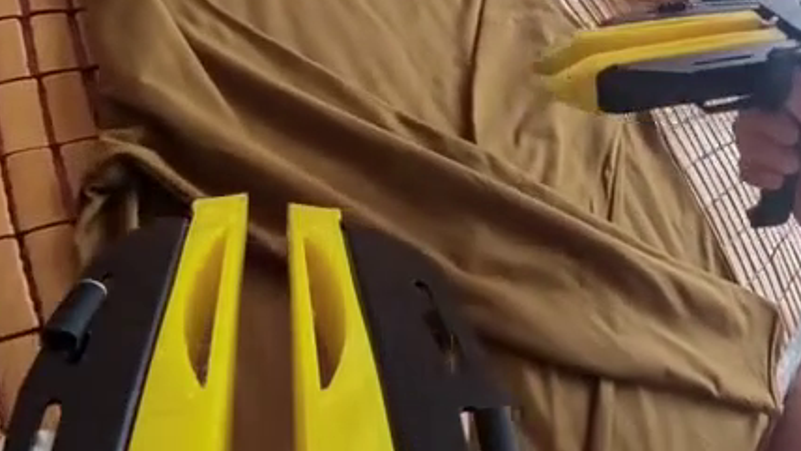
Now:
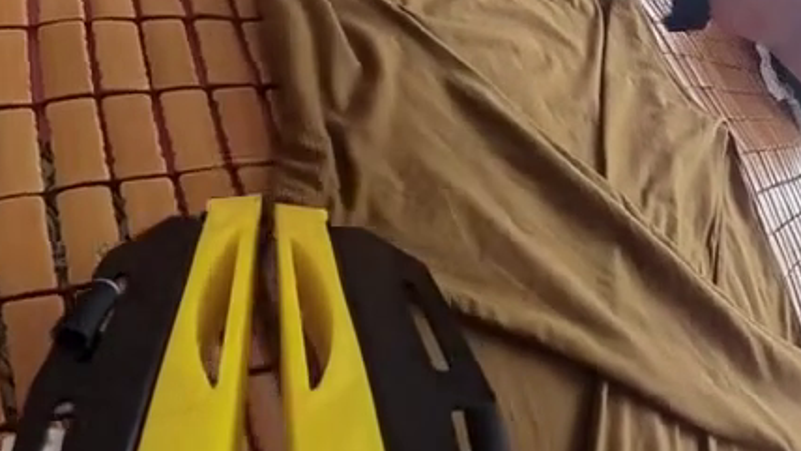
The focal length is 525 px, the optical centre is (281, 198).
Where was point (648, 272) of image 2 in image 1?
[514, 215]
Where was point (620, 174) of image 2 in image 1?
[489, 116]
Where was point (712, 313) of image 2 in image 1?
[599, 252]
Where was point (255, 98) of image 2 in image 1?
[80, 80]
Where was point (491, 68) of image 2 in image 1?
[342, 26]
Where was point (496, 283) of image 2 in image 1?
hidden
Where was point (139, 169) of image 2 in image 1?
out of view
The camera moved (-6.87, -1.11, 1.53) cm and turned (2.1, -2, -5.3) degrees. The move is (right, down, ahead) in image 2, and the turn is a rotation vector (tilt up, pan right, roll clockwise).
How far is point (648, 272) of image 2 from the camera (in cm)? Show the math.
In image 1: (514, 215)
Lens distortion: too large to triangulate
Estimated depth ≈ 24.8 cm
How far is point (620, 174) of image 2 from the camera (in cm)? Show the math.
In image 1: (489, 116)
Lens distortion: too large to triangulate
Estimated depth ≈ 28.6 cm
